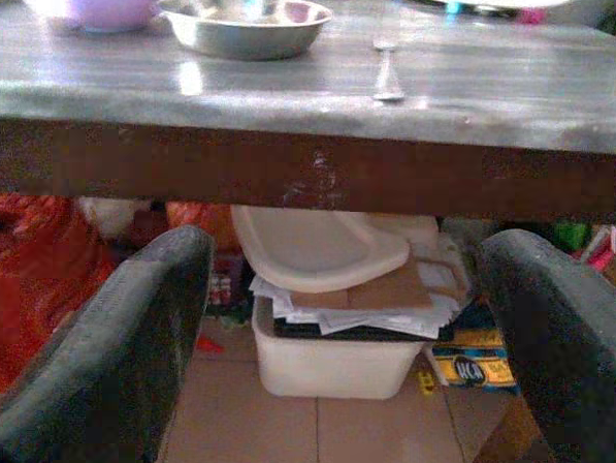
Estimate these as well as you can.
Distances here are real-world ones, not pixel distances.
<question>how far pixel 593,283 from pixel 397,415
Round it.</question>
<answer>35 in</answer>
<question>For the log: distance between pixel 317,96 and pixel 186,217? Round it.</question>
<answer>26 in</answer>
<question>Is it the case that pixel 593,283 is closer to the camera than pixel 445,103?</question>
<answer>Yes</answer>
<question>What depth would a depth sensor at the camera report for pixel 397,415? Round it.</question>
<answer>34 in</answer>
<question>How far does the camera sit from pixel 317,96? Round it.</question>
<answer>10 in</answer>
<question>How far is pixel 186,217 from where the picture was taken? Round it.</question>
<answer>34 in</answer>
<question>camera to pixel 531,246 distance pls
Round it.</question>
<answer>3 in</answer>
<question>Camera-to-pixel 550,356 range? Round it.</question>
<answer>3 in</answer>
